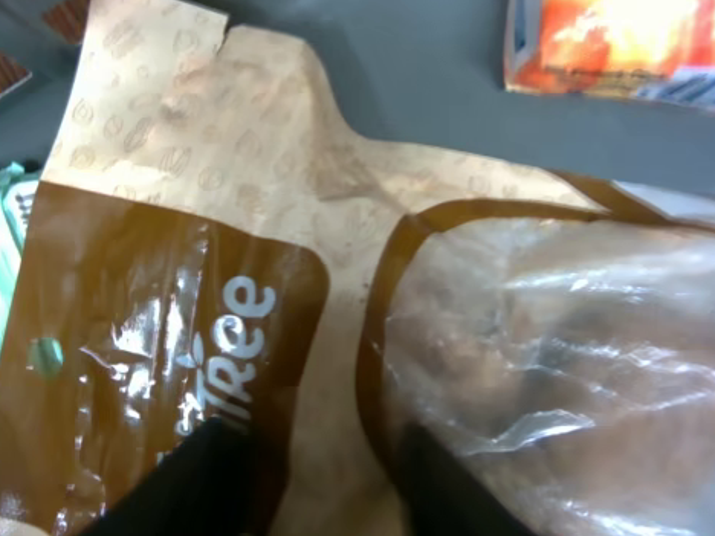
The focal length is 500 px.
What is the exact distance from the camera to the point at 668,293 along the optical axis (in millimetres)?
105

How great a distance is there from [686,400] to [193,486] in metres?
0.094

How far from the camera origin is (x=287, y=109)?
93 mm

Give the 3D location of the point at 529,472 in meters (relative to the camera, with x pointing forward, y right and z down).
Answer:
(0.095, 0.032, 0.038)

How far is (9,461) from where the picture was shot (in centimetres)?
8.9

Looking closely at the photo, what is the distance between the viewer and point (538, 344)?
9.9 centimetres

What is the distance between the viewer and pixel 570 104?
11.9 centimetres

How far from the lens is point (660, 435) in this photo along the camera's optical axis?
100 millimetres

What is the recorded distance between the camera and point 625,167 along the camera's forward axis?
4.70 inches

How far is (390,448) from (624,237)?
65 millimetres

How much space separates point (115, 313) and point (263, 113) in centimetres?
4.6

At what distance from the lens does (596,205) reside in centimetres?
11.3

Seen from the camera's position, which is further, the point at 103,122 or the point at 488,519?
the point at 103,122

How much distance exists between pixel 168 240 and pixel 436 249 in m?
0.051

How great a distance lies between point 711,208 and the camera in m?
0.118

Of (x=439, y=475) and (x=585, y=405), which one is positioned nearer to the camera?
(x=439, y=475)

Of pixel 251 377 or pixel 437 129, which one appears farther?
pixel 437 129

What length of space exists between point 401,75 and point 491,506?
93 mm

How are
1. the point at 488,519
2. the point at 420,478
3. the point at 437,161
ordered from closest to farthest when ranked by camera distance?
the point at 488,519 → the point at 420,478 → the point at 437,161

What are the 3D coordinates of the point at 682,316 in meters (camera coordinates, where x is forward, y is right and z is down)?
(0.104, 0.065, 0.010)

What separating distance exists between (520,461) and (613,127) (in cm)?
7.9

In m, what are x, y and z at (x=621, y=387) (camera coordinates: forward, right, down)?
(0.099, 0.051, 0.023)

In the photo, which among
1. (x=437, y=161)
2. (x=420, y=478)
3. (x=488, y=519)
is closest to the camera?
(x=488, y=519)
